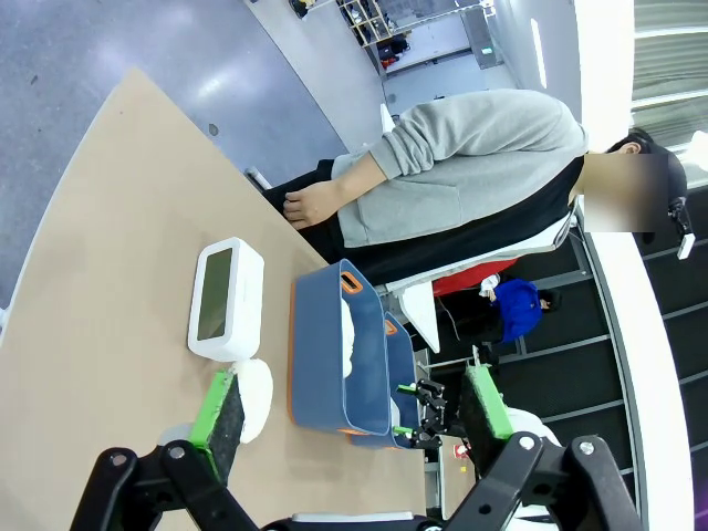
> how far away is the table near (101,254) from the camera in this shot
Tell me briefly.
I'd say 0.33 m.
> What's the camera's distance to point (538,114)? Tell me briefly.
Depth: 0.70 m.
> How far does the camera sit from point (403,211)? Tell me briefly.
Roughly 0.82 m from the viewpoint.
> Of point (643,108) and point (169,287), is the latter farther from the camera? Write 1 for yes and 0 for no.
0
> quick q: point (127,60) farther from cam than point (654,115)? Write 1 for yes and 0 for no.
0
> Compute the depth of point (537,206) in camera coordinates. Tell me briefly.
Depth: 0.80 m.
